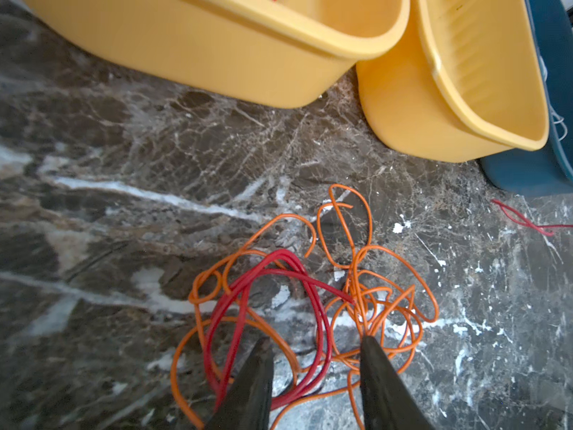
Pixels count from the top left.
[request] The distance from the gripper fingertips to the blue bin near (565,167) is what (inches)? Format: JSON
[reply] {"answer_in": 10.0}
